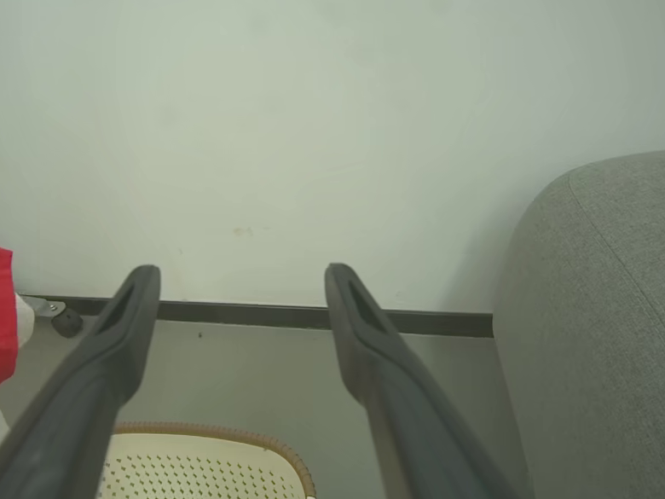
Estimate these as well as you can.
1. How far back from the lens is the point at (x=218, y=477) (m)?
0.466
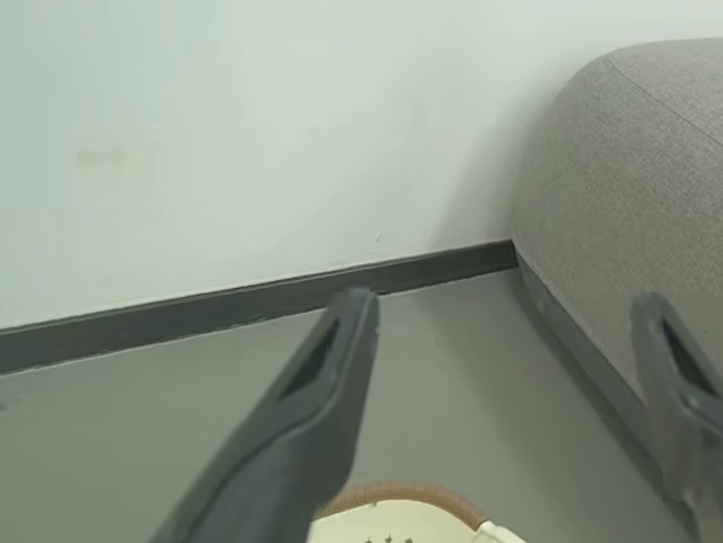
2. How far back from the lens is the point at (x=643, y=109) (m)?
0.489
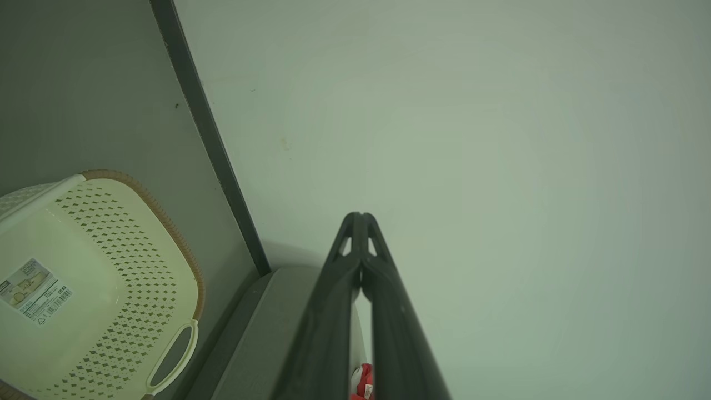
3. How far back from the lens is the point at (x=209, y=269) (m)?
0.694
